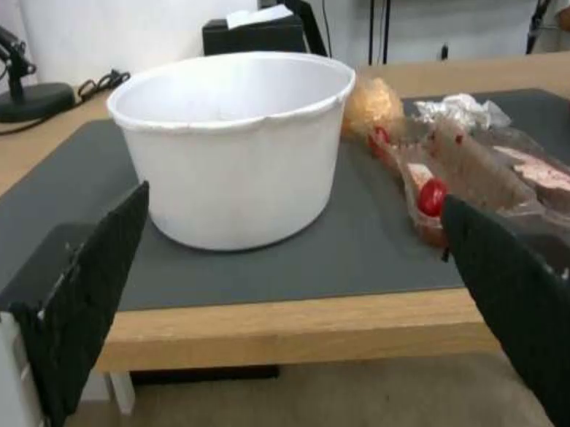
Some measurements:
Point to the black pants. Can't see any black pants.
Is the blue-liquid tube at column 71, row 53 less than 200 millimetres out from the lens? Not in view.
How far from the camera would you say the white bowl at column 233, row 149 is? 259 millimetres.
